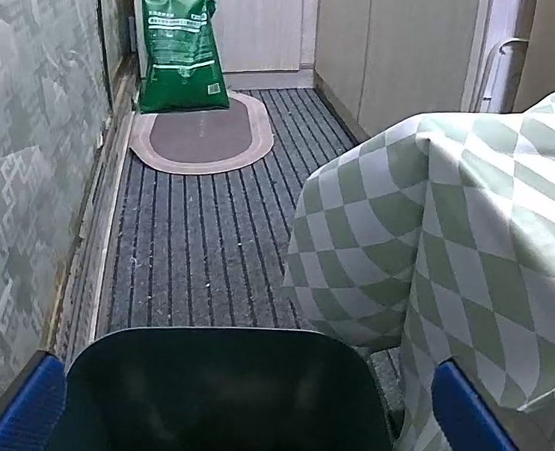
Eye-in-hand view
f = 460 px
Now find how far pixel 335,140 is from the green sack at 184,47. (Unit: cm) 52
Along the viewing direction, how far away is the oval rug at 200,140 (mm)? 1184
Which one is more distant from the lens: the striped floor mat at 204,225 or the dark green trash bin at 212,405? striped floor mat
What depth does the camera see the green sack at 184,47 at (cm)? 126
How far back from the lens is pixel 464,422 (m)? 0.09
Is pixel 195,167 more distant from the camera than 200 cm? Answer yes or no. No.
